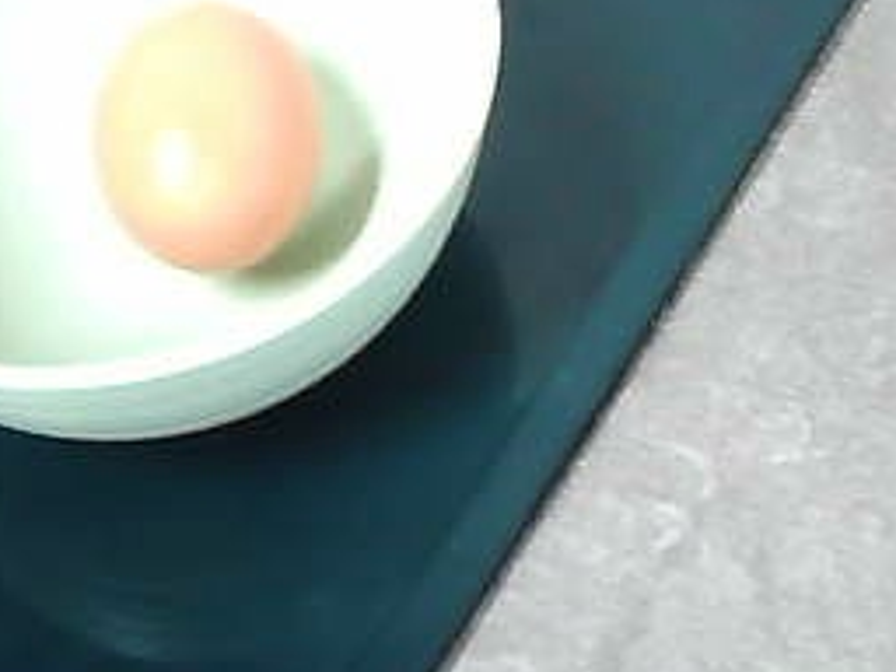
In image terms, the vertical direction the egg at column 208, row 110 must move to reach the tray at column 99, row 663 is down.
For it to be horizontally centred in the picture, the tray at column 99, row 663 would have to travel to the right.
